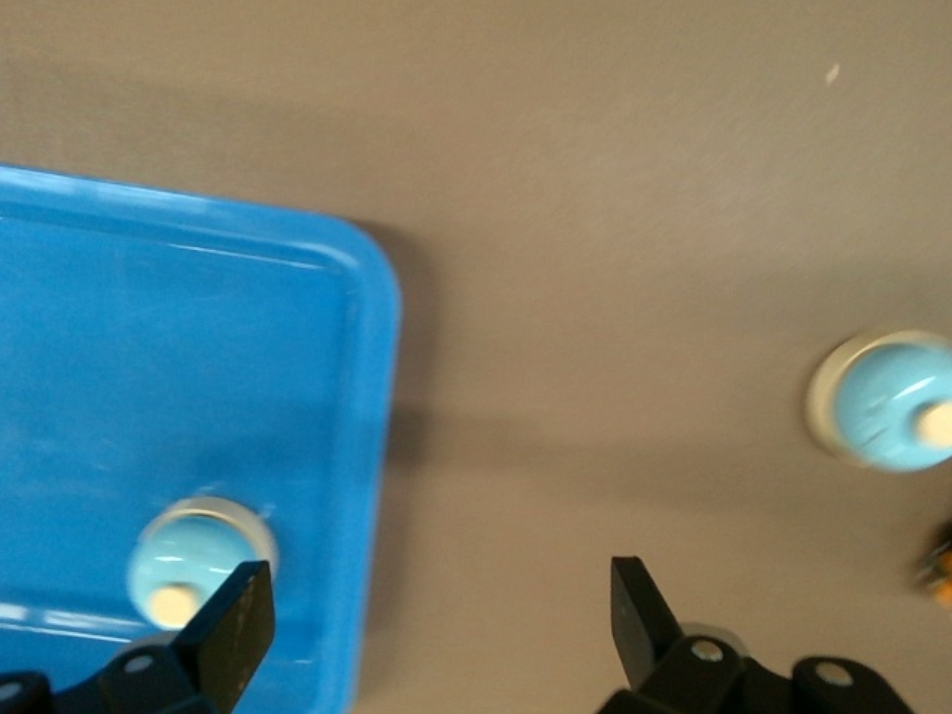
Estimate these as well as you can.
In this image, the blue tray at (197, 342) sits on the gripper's left.
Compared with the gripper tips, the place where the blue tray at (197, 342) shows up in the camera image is higher.
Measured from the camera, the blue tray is 268 millimeters away.
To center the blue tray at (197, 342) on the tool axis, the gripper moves 120 millimeters to the left and 55 millimeters up.
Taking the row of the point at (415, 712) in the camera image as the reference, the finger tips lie above it.
